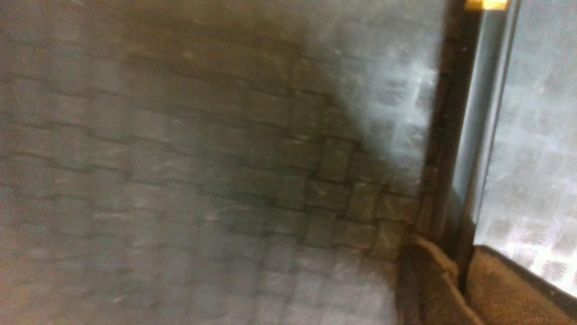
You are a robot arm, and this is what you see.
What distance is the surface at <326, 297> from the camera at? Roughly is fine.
14 cm.
